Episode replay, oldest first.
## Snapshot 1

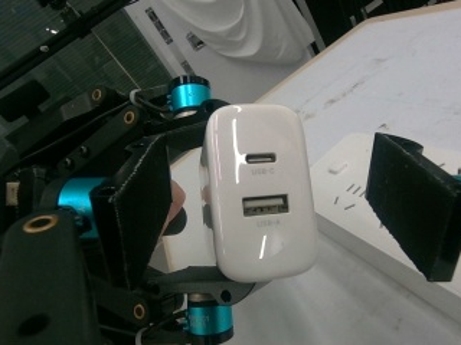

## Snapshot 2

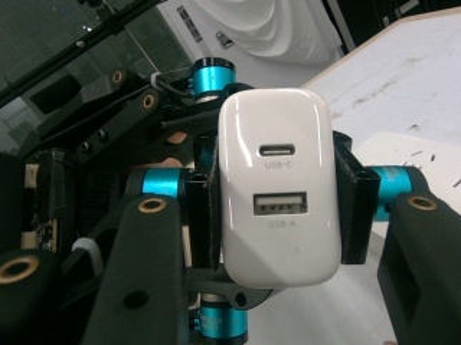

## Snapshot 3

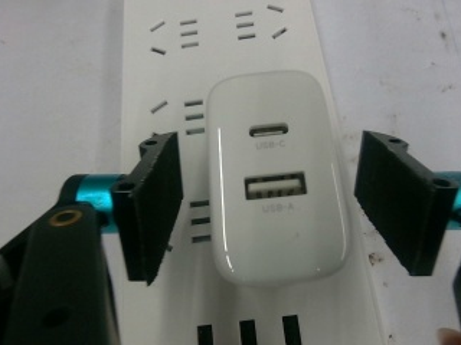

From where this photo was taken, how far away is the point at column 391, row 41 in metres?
0.160 meters
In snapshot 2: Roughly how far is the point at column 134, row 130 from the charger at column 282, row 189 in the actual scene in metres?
0.065 meters
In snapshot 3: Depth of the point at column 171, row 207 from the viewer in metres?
0.093 meters
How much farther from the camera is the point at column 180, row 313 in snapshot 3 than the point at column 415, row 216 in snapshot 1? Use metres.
0.025 meters
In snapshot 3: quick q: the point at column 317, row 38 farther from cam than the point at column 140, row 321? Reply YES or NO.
YES
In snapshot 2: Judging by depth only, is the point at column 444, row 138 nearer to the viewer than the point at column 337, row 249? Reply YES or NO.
NO
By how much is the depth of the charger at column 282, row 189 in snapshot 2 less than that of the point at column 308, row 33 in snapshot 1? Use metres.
1.605 meters
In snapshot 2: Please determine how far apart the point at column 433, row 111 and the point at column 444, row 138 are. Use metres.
0.052 meters
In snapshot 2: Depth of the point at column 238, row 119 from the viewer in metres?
0.086 meters
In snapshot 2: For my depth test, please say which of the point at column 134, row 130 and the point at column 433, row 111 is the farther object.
the point at column 433, row 111
